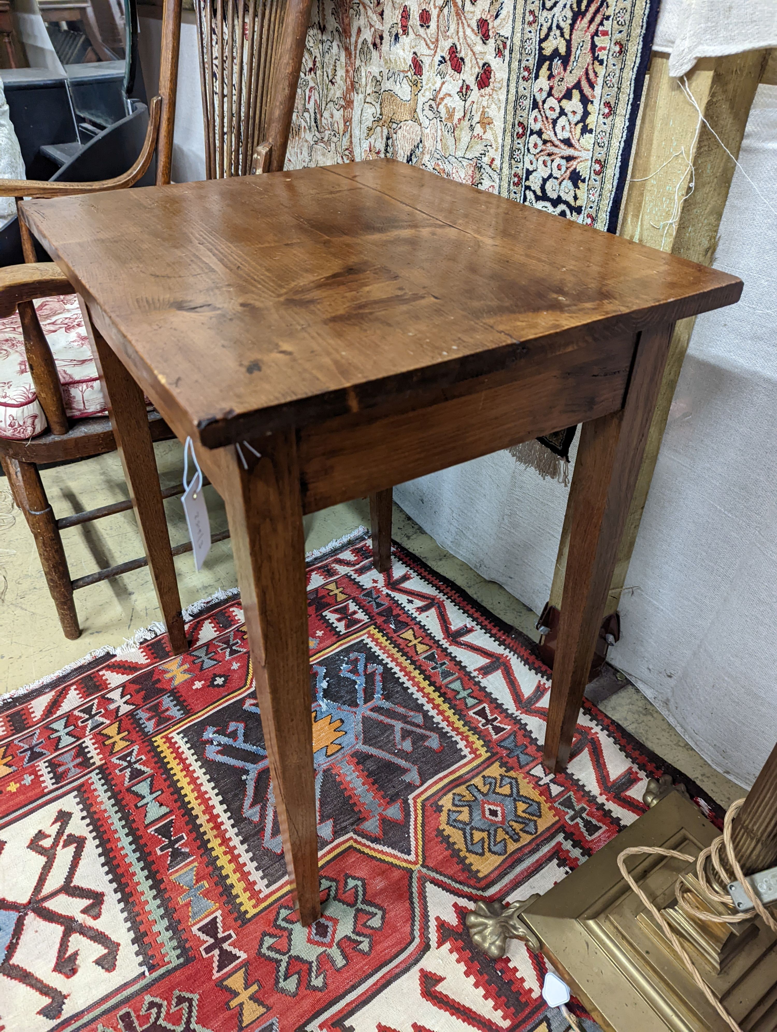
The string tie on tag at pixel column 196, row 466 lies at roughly seventy-seven centimetres from the camera.
